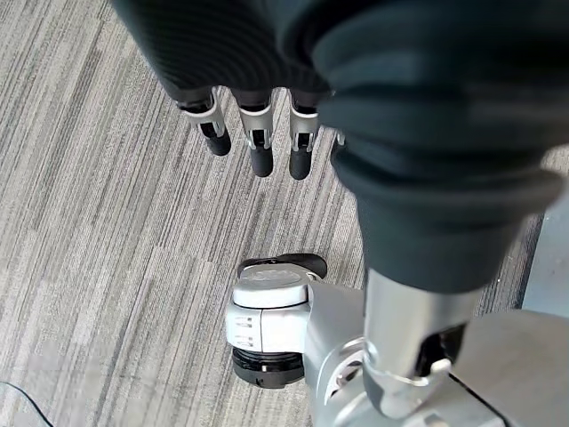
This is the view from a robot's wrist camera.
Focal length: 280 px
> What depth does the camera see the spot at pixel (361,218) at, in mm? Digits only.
74
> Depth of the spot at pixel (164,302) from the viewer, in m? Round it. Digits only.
0.55
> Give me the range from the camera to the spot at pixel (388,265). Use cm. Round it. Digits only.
7
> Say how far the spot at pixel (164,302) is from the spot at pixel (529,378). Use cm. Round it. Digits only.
58
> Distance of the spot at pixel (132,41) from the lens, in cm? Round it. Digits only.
59
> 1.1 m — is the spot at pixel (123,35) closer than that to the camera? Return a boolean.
true
